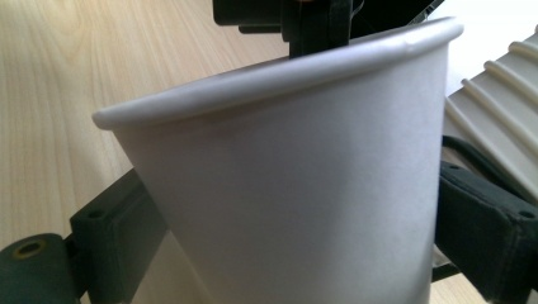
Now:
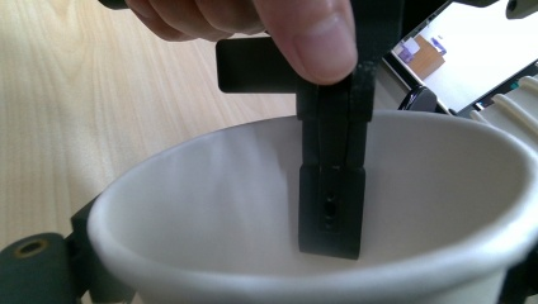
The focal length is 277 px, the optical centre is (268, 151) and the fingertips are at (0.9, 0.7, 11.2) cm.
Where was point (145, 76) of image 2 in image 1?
[142, 58]
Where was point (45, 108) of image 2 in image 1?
[45, 84]
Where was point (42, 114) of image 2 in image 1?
[42, 91]
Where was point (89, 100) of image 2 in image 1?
[88, 80]
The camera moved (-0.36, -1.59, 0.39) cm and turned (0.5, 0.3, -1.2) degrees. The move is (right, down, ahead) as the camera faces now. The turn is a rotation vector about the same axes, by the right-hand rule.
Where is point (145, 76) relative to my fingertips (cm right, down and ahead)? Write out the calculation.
Same point in image 1: (142, 58)
Lens distortion: small
Corrected for the turn = (142, 58) rotated by (-0.5, -0.3, 1.2) degrees = (143, 58)
Shift in y = 58 - 76 = -18 px
Pixels from centre = 58 - 151 = -93 px
Depth = (focal length * move down - pixels from centre * move ahead) / shift = (277 * (-1.59) - (-93) * 0.39) / (-18) = (-440.43 - (-36.27)) / (-18) = -404.16 / (-18) = 22.5 cm
Right of the camera = (x - centre x) * depth / focal length = (145 - 268) * 22.5 / 277 = -10.0 cm
Down from the camera = (y - centre y) * depth / focal length = (76 - 151) * 22.5 / 277 = -6.1 cm
From the fingertips = (right, down, depth) - fingertips = (-10.0, -6.1, 22.5) - (0.9, 0.7, 11.2) = (-10.9, -6.8, 11.3) cm
If I closed now, would that point be between the fingertips? no
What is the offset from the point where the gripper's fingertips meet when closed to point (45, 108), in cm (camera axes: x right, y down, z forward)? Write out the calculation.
Same point in image 1: (45, 84)
Lens distortion: small
Corrected for the turn = (45, 84) rotated by (-0.5, -0.3, 1.2) degrees = (45, 82)
Shift in y = 82 - 108 = -26 px
Pixels from centre = 82 - 151 = -69 px
Depth = (focal length * move down - pixels from centre * move ahead) / shift = (277 * (-1.59) - (-69) * 0.39) / (-26) = (-440.43 - (-26.91)) / (-26) = -413.52 / (-26) = 15.9 cm
Right of the camera ≈ -13.0 cm
Down from the camera ≈ -2.5 cm
From the fingertips = (right, down, depth) - fingertips = (-13.0, -2.5, 15.9) - (0.9, 0.7, 11.2) = (-13.9, -3.2, 4.7) cm
If I closed now, would that point be between the fingertips? no
